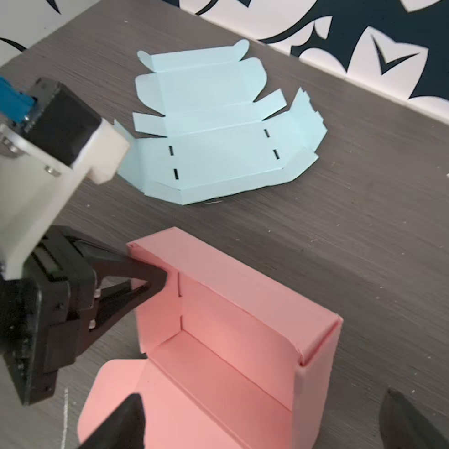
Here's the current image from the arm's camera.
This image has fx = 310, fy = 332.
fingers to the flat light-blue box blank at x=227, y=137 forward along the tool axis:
16 in
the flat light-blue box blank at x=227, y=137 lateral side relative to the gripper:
left
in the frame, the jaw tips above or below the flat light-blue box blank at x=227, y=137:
below
